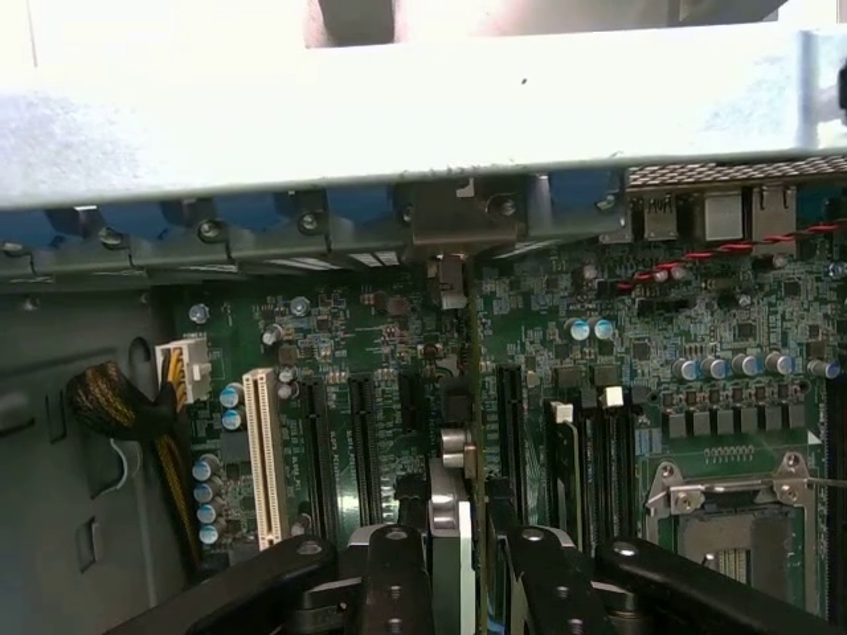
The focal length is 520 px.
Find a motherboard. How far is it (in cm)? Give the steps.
Position in the image: (642, 373)
Edges: (209, 400), (837, 400)
Size in the image = 837 − 209 = 628 px
True size ≈ 26.9 cm
Distance from the camera = focal length × true size ÷ size in the image = 520 × 26.9 ÷ 628 = 22.3 cm
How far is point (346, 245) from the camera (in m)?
0.11
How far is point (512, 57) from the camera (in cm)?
6.5
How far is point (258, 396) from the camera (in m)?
0.21
